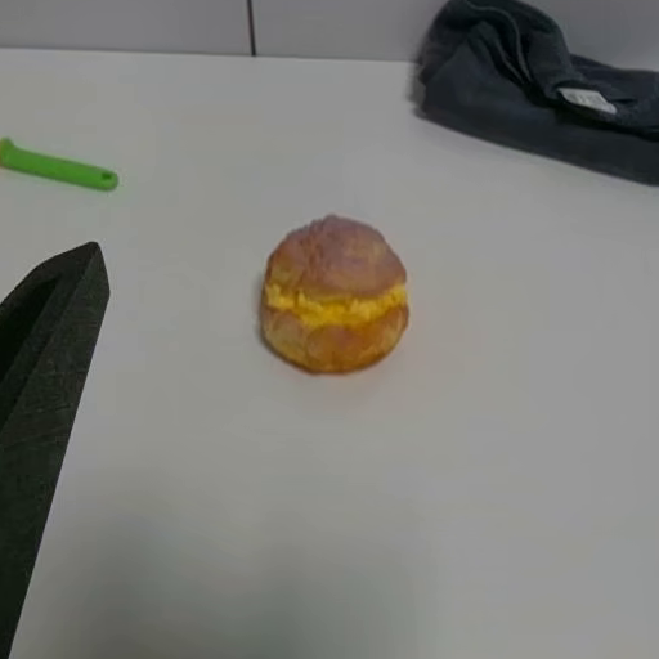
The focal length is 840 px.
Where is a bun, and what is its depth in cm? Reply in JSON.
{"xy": [335, 276], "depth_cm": 39.2}
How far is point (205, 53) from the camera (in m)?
0.599
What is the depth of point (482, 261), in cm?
47.8
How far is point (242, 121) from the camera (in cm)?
55.2
